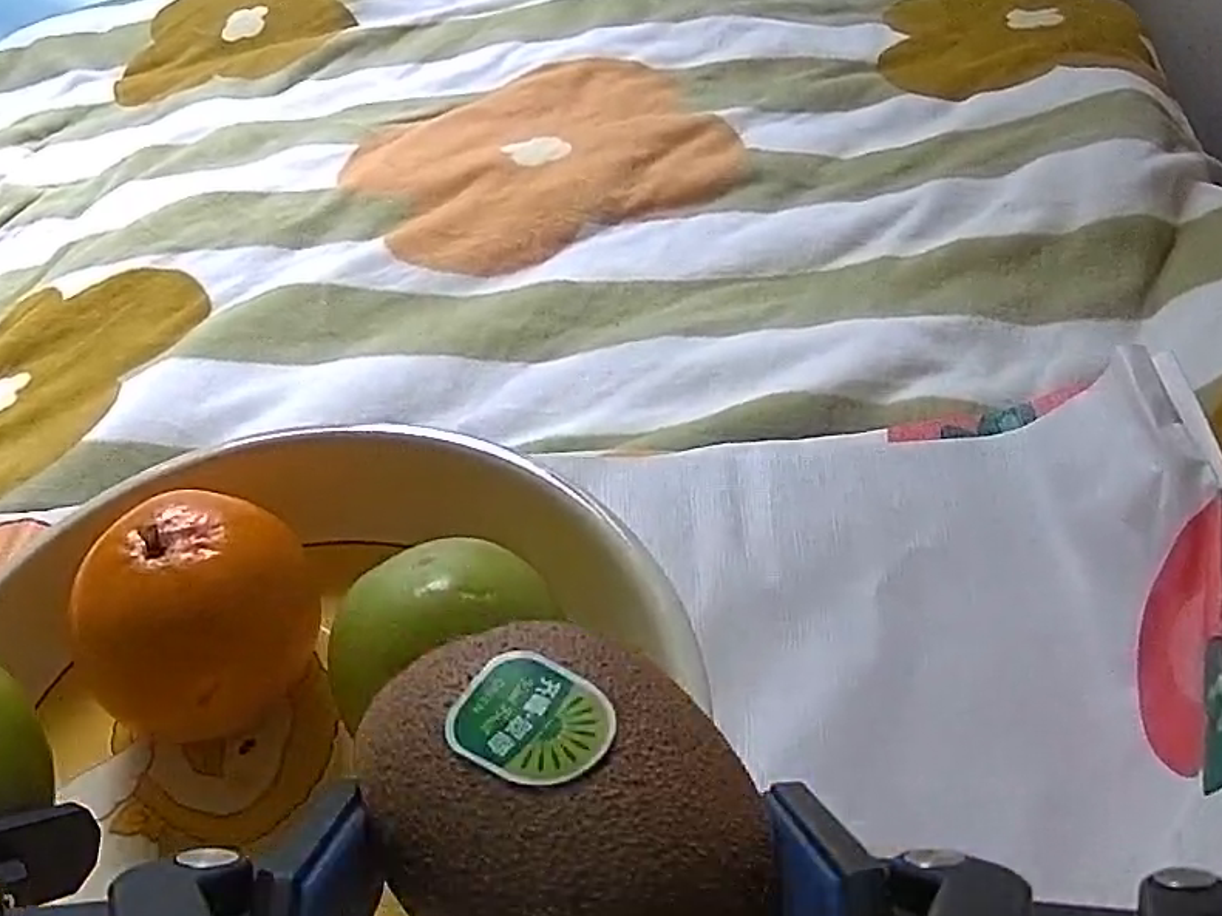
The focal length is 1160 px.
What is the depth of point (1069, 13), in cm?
80.3
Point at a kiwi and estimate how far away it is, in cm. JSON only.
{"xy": [609, 896], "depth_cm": 11.6}
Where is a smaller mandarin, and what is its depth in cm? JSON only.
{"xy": [198, 610], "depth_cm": 24.4}
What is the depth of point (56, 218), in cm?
89.9
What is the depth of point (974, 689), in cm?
25.3
